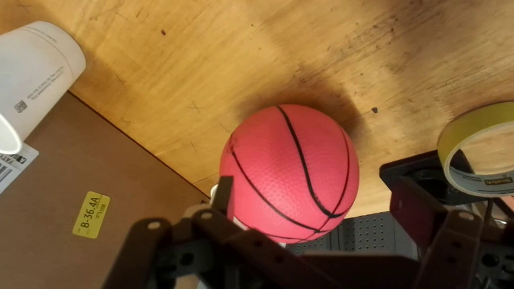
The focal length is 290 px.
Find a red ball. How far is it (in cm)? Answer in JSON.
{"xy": [290, 161], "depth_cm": 20.3}
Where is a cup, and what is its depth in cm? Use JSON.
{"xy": [41, 55], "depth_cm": 25.7}
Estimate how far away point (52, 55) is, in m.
0.266
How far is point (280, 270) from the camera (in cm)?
8.0
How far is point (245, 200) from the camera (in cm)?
21.4
